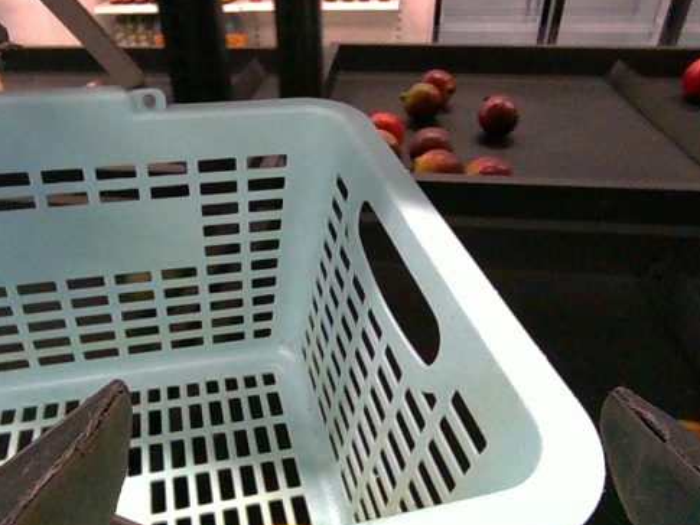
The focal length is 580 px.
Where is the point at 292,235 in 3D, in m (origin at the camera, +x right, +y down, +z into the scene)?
(-0.039, -0.018, 0.389)

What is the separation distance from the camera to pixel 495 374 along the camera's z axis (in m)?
0.199

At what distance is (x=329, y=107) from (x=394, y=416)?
0.617ft

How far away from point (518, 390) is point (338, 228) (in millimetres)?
180

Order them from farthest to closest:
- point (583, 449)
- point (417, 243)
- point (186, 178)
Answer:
point (186, 178)
point (417, 243)
point (583, 449)

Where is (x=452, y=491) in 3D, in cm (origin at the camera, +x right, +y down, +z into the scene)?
(4.0, 9.0, 22.5)

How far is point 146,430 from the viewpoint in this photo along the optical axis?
37.6cm

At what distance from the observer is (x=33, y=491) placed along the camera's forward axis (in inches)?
2.71

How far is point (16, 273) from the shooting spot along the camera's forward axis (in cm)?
34.4

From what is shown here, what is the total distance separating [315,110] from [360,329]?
5.39 inches

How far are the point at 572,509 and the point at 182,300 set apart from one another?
0.301 m

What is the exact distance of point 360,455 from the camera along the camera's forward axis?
0.321 m

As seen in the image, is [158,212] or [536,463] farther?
[158,212]

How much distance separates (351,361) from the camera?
1.078 ft

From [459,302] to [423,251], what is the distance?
3.5 centimetres

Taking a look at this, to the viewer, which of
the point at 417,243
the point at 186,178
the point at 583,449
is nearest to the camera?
the point at 583,449

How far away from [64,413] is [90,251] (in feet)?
0.383

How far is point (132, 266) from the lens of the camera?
367mm

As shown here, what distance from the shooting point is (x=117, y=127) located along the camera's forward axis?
1.055 ft

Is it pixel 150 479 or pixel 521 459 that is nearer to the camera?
pixel 521 459

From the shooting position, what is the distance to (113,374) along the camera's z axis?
1.324 ft

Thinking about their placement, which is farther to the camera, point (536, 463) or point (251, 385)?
point (251, 385)

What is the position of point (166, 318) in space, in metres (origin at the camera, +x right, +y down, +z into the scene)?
(-0.129, 0.039, 0.396)
